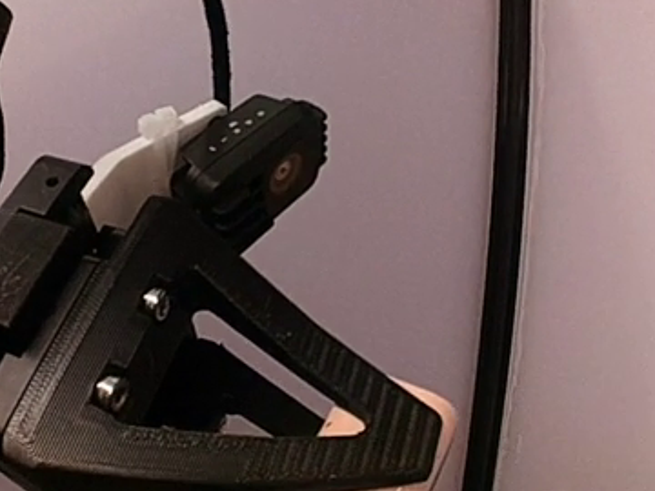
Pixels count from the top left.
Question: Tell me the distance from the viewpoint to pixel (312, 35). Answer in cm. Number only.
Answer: 56.5

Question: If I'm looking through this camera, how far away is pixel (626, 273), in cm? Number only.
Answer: 62.2

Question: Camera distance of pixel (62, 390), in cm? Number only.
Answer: 10.8

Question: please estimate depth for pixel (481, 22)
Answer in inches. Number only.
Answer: 27.8

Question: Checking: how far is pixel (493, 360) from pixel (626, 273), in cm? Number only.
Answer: 20.4

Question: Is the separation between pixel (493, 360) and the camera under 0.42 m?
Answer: No

